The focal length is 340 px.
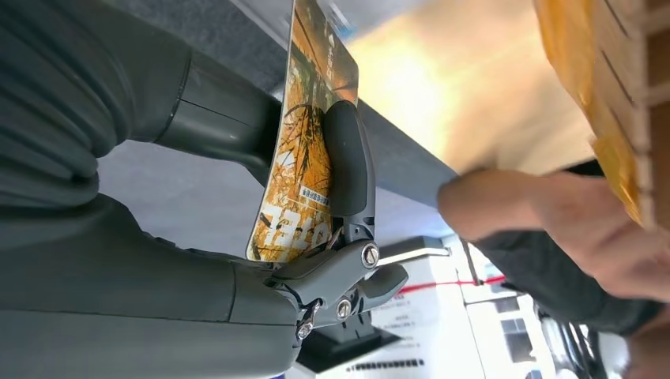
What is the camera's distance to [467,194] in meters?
0.413

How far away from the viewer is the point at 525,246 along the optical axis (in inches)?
18.15

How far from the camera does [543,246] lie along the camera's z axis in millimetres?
465

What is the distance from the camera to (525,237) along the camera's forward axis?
458mm

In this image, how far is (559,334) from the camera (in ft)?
5.080

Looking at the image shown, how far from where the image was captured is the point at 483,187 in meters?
0.396
